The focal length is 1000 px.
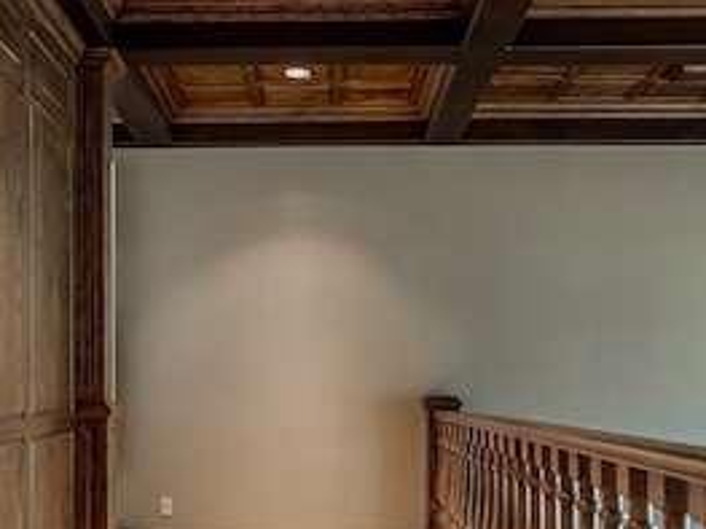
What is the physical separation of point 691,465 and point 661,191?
4.85 metres

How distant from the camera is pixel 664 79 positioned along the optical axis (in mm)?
5420

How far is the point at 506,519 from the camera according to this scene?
11.9ft

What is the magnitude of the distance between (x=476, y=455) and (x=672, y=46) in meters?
1.90

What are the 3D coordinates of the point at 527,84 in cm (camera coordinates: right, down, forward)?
(92, -93, 548)

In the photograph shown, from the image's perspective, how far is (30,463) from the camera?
11.1 feet

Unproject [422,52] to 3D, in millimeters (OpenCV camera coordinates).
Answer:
(284, -860, 4298)

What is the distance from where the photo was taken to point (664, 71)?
209 inches

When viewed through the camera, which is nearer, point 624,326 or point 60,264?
point 60,264

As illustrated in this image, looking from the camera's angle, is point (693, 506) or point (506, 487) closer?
point (693, 506)

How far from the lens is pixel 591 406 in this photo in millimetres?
6050

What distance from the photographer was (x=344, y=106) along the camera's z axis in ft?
19.0

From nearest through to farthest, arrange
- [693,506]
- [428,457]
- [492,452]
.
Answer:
1. [693,506]
2. [492,452]
3. [428,457]

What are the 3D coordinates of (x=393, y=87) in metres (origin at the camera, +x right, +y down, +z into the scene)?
(0.21, -0.92, 5.47)

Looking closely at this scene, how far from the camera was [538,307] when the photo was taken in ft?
20.0

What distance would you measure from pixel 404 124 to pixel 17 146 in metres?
3.07

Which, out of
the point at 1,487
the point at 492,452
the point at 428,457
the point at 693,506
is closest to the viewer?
the point at 693,506

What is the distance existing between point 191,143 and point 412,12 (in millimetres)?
2147

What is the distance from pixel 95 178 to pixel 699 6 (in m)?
2.58

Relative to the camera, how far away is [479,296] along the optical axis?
19.9 ft

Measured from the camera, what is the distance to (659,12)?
4.36 meters

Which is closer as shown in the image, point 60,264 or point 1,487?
point 1,487

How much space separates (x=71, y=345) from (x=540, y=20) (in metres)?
2.36
